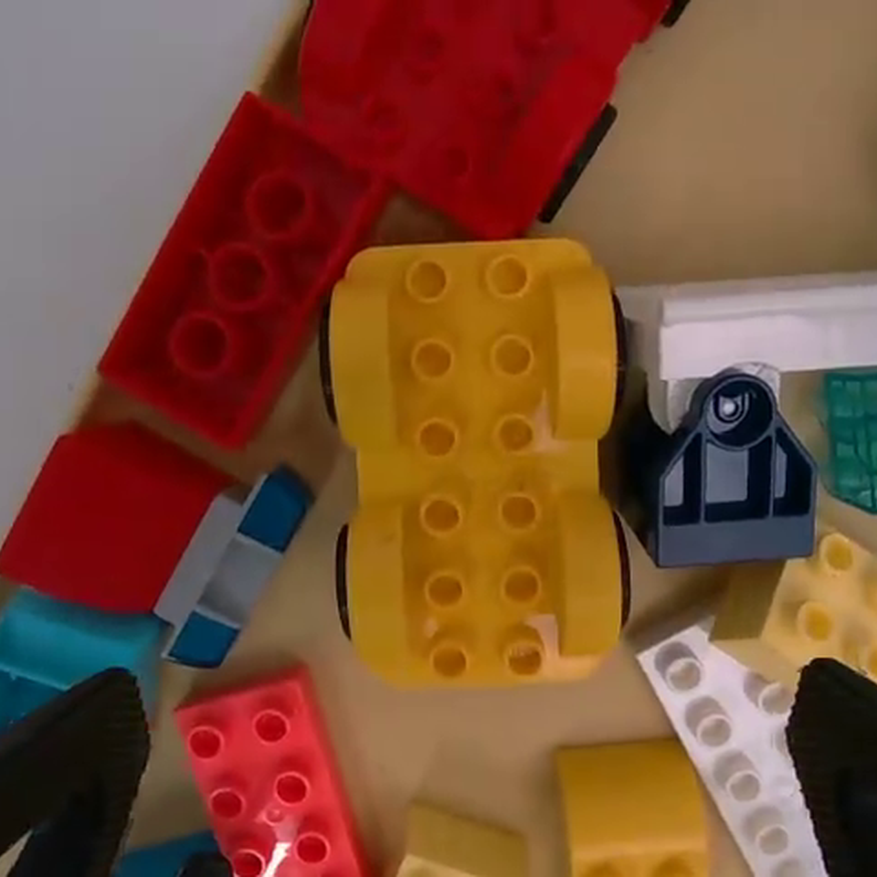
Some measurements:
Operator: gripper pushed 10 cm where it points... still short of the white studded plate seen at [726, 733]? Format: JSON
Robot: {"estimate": false}
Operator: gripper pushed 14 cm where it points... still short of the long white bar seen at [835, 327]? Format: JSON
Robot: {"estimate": false}
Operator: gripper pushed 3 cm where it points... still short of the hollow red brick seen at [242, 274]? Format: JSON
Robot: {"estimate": true}
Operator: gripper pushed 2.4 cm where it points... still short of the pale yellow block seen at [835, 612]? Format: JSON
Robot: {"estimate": true}
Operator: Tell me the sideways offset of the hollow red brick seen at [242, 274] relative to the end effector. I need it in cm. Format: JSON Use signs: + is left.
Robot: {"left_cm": 4.8}
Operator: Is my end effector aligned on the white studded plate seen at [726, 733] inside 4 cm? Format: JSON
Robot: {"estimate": false}
